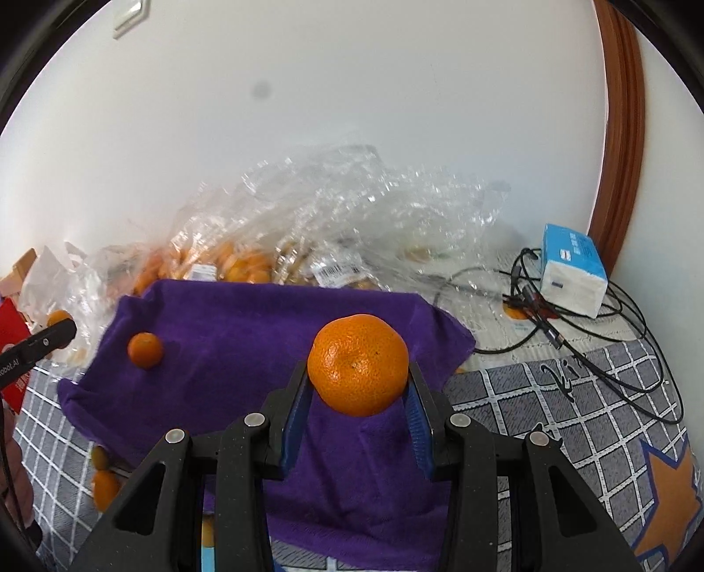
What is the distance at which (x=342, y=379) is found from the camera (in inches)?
3.76

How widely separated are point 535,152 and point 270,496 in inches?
19.63

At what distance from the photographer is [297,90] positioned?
267 mm

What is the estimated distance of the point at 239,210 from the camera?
321 millimetres

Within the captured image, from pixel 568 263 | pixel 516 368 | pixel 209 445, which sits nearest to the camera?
pixel 209 445

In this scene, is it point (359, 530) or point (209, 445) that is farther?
point (359, 530)

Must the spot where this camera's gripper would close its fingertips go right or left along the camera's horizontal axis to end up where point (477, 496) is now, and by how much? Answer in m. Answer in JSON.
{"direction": "right", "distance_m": 0.026}

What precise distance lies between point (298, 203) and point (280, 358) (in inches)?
7.72

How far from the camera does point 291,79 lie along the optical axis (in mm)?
256

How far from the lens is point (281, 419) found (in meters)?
0.08

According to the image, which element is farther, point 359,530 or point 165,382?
point 165,382

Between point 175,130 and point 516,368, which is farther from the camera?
point 175,130

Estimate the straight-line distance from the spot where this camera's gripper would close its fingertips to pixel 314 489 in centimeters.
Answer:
9.1

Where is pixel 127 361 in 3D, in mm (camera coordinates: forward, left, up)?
(217, 258, -70)

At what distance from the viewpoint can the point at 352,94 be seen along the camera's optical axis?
272 mm

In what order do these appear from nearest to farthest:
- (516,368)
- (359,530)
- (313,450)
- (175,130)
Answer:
(359,530), (313,450), (516,368), (175,130)

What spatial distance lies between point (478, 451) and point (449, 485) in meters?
0.09

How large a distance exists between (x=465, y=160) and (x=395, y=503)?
1.265ft

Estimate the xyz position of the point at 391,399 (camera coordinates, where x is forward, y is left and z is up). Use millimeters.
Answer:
(97, -13, -38)

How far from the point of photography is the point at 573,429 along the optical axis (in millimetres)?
149

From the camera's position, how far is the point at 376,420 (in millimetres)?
173

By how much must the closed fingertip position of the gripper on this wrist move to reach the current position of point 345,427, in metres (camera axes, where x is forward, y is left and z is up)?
(0.050, 0.010, -0.055)

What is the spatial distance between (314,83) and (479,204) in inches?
9.92

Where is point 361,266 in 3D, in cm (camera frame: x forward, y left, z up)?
(28.0, -0.4, 3.4)

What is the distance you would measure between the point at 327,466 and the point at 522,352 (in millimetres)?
198

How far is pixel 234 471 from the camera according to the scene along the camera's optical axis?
5.2 centimetres

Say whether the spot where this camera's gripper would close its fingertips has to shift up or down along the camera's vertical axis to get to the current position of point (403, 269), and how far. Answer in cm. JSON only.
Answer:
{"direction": "up", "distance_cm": 6.9}
